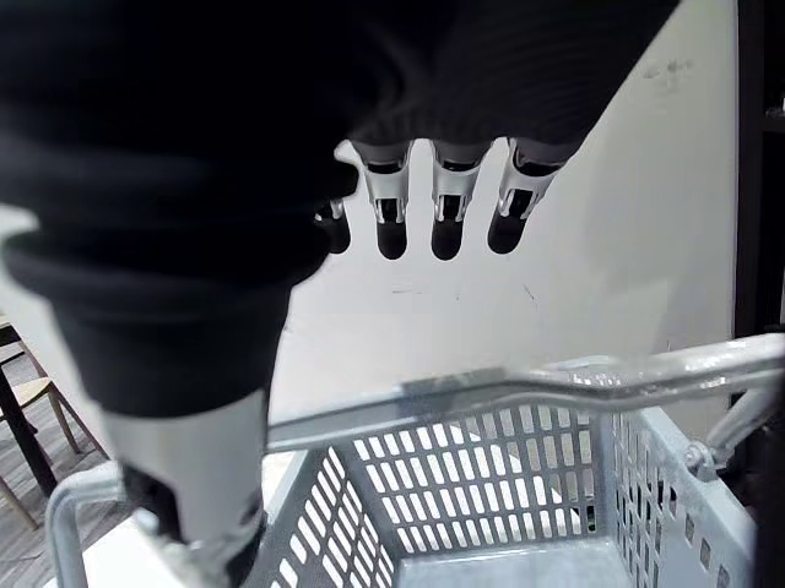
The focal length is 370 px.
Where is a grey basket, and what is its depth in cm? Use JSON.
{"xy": [516, 495], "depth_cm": 33.5}
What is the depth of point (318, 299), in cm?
54.2
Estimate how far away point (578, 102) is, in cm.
7.3
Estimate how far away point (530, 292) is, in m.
0.471
